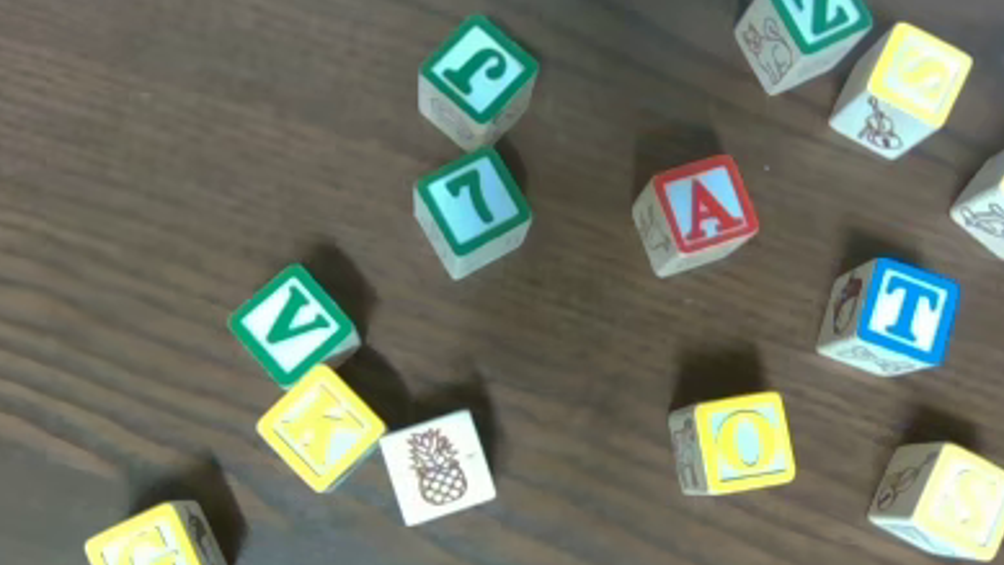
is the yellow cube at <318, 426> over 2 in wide No
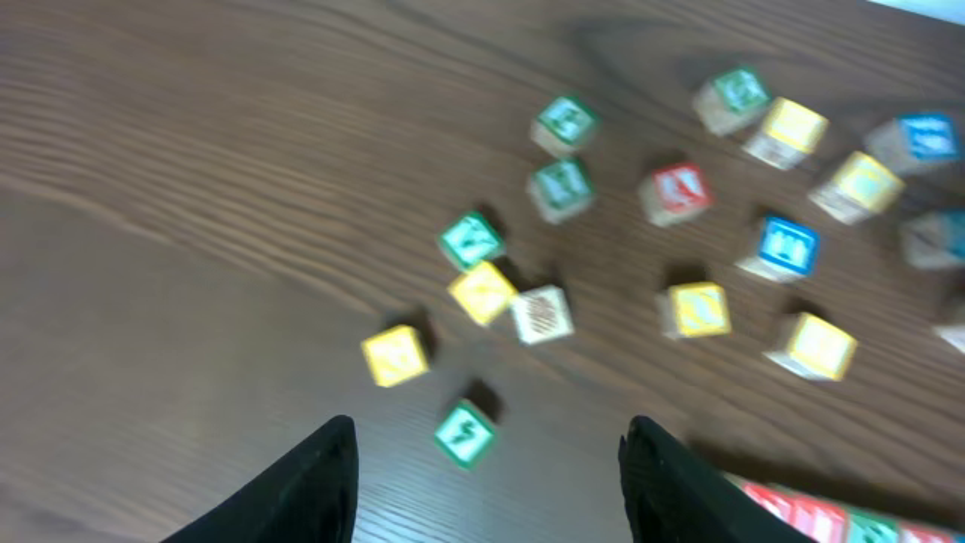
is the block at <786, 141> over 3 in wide No
